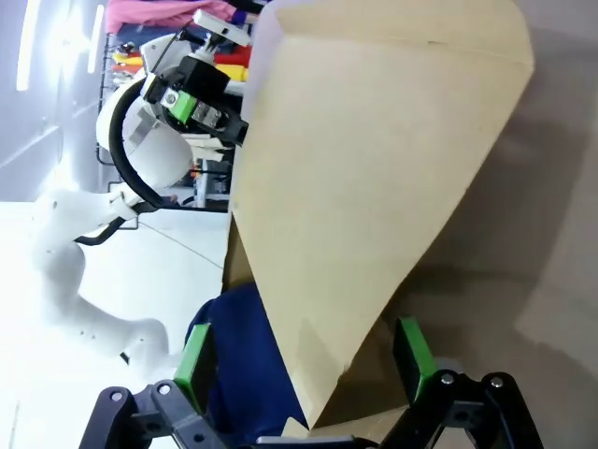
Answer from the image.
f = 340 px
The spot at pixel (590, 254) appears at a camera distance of 99 millimetres.
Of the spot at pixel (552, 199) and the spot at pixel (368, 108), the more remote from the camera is the spot at pixel (368, 108).
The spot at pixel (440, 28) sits 111 millimetres from the camera.
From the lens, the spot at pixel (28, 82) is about 2147 millimetres away.
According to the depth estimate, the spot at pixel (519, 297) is 133 millimetres from the camera.
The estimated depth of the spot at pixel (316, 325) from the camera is 154 millimetres.
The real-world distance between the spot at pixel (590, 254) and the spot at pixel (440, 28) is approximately 109 millimetres.
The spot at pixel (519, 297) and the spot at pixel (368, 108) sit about 113 millimetres from each other.
